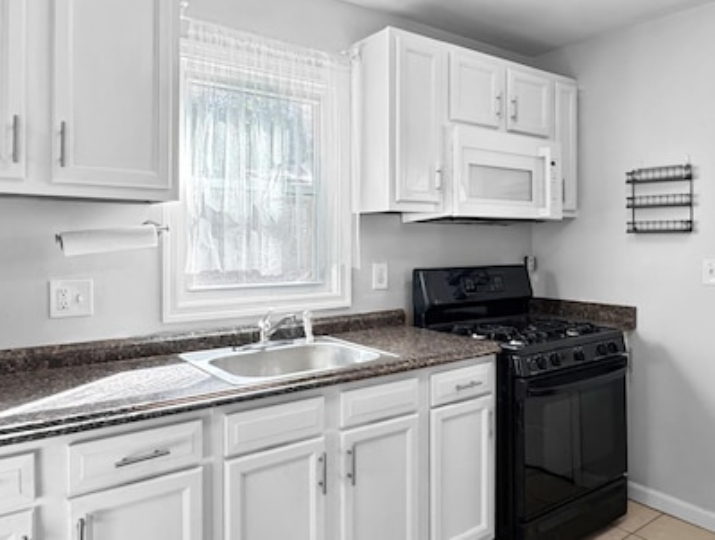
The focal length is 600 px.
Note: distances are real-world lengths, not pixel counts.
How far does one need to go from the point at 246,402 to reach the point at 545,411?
4.17 ft

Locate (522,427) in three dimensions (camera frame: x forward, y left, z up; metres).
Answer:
(2.34, -0.66, -0.62)

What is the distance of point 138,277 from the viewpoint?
2.23 m

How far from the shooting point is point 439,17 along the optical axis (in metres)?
2.86

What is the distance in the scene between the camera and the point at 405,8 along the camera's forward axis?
2.75 metres

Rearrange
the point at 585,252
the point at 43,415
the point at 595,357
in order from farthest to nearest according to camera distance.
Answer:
the point at 585,252 > the point at 595,357 > the point at 43,415

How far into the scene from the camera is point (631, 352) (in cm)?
296

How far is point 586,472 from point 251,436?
1582mm

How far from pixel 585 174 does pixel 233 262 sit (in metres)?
1.93

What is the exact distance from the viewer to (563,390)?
8.05ft

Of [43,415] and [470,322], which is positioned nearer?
[43,415]

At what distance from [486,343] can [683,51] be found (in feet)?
5.59

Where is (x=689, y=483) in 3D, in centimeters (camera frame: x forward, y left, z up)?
(276, -158, -101)

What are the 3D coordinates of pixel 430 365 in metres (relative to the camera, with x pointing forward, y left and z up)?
(2.16, -0.27, -0.34)

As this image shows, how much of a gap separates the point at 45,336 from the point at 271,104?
3.98ft

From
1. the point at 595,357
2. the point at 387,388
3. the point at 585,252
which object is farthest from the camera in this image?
the point at 585,252

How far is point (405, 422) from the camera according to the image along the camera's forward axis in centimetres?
213

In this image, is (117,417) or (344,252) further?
(344,252)

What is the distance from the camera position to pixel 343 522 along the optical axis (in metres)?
2.01

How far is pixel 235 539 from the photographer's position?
179 centimetres

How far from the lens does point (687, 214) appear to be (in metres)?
2.68

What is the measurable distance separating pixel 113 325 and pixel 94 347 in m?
0.10

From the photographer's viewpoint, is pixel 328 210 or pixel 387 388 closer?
pixel 387 388
